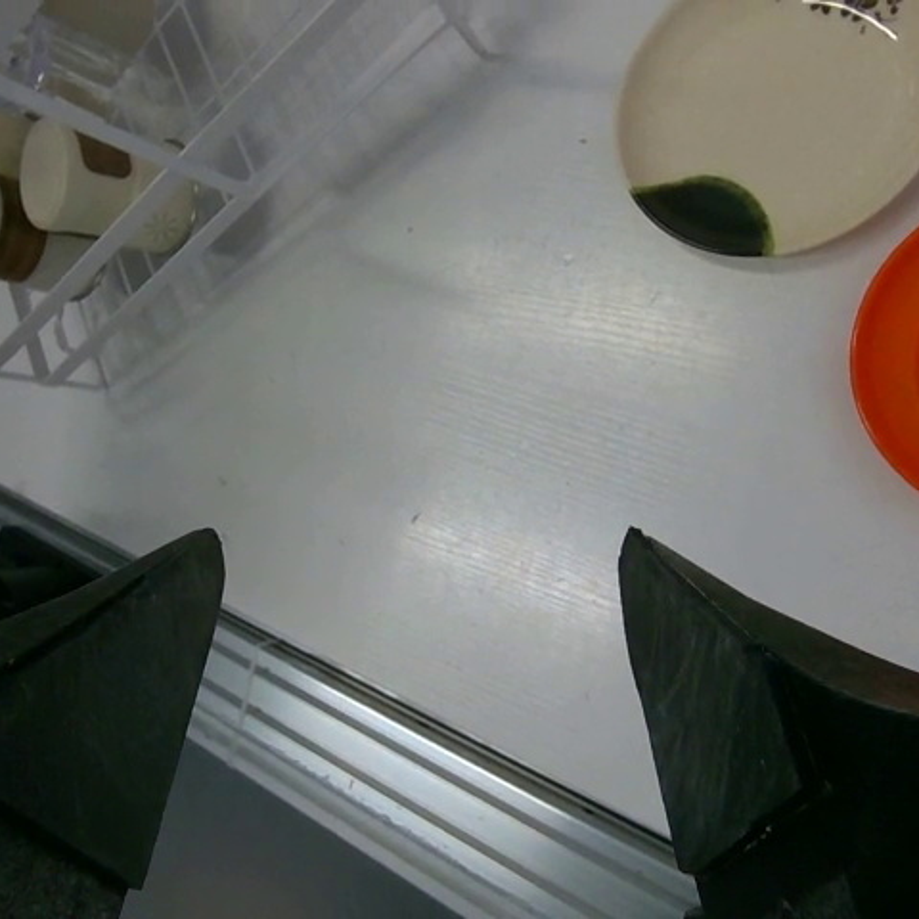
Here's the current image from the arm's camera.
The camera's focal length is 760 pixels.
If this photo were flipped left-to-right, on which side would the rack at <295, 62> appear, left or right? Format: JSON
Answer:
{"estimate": "right"}
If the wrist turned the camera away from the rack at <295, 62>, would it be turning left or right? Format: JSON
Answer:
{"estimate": "right"}
